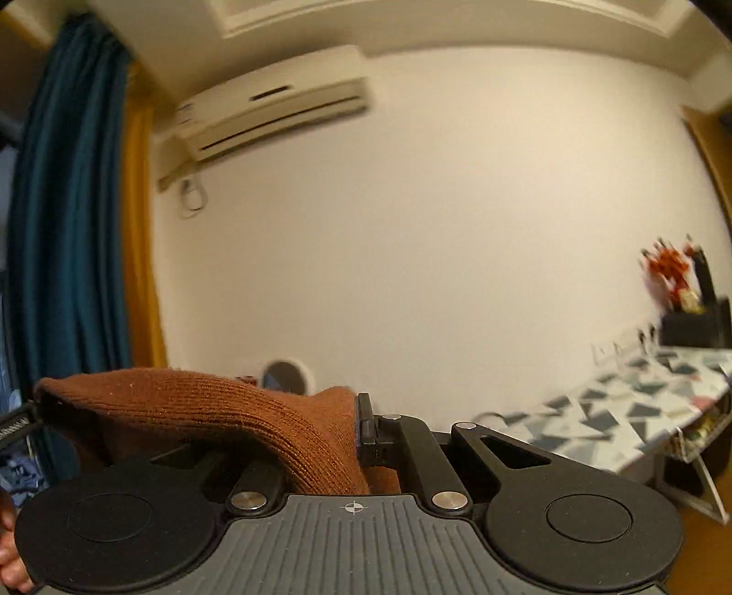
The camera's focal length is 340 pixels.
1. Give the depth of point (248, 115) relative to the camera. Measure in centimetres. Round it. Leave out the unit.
121
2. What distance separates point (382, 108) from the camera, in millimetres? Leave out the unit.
1298
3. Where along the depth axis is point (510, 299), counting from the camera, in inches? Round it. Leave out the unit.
48
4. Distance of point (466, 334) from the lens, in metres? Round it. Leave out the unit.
1.24
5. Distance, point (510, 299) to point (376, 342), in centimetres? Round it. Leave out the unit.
55
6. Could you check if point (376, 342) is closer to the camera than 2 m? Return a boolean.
True
